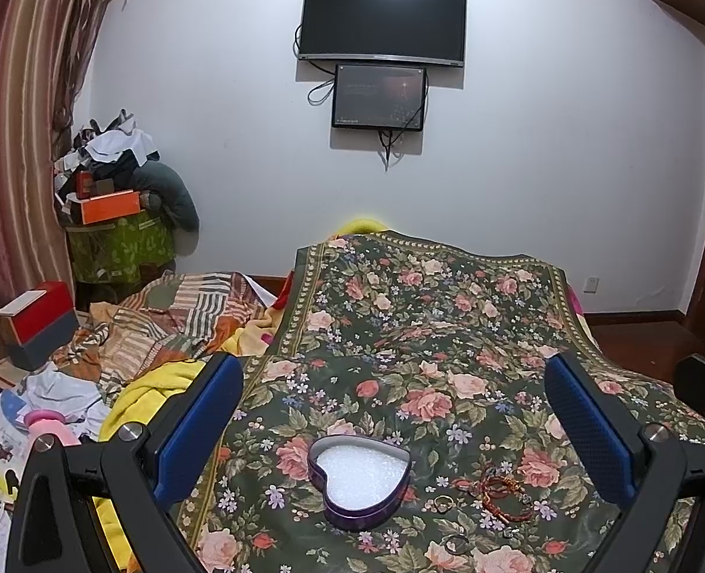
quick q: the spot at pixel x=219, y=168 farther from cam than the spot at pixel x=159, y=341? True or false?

True

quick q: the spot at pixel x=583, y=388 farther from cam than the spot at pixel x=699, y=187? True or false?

False

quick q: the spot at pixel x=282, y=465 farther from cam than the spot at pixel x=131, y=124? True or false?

False

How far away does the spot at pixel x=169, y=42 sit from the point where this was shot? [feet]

Approximately 4.6 feet

